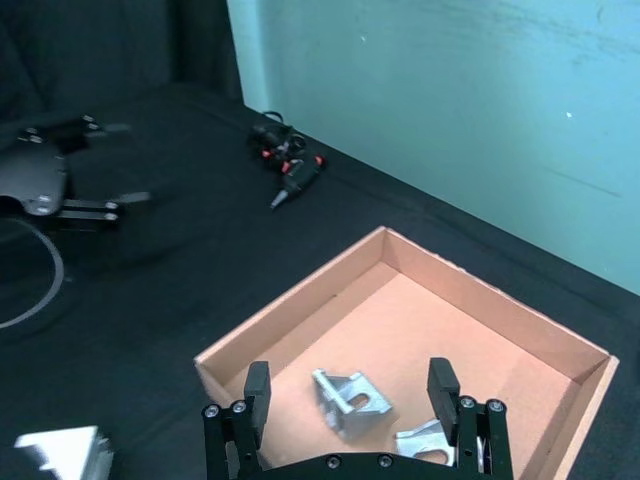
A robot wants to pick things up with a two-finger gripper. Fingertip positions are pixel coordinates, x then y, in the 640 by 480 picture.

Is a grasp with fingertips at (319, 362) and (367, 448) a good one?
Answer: Yes

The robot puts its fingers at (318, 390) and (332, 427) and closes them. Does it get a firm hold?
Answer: No

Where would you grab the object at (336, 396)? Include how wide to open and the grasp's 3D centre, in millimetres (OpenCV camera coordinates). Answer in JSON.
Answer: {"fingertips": [[308, 366], [385, 443]], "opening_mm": 74, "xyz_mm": [17, 110, 269]}

